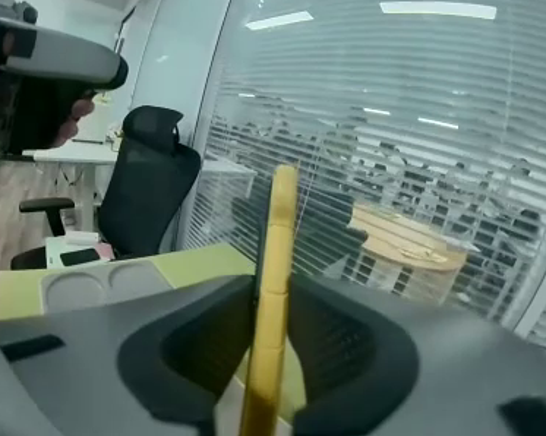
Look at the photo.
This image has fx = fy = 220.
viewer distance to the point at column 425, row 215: 38.2 cm
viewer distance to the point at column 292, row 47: 49.3 cm
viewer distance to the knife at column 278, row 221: 11.5 cm
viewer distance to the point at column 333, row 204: 51.1 cm
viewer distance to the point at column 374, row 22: 34.8 cm
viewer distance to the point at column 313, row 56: 46.0 cm
